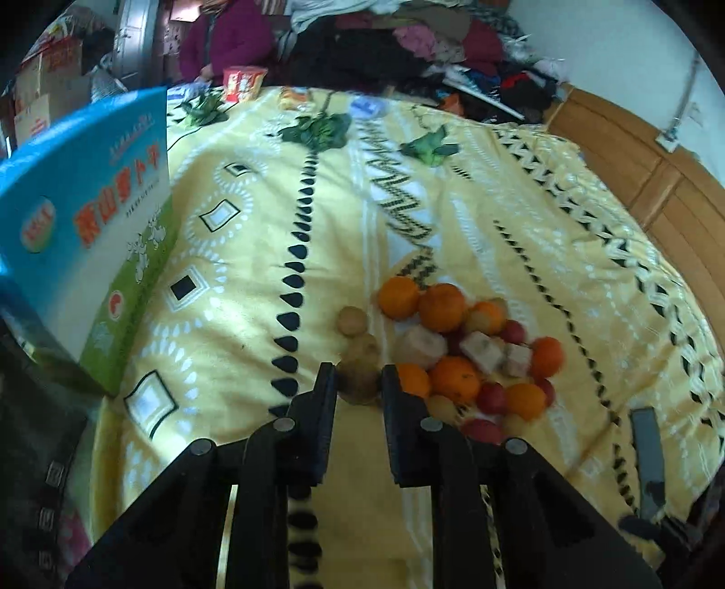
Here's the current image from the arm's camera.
Of the surface at x=447, y=240 and the surface at x=202, y=314, nearest the camera position is the surface at x=202, y=314.
Weighing the surface at x=297, y=137 against the surface at x=501, y=298 for camera distance, the nearer is the surface at x=501, y=298.
From the lens, the surface at x=315, y=154 is about 40.6 cm away.
Between the surface at x=157, y=312 and the surface at x=447, y=240, the distance is 31.6 cm.
The depth of the surface at x=193, y=103 is 39.7 cm.
The photo places the surface at x=157, y=312 at a depth of 16.7 cm.
Going straight from the surface at x=297, y=137 to the surface at x=202, y=314 covers 37.2 cm.
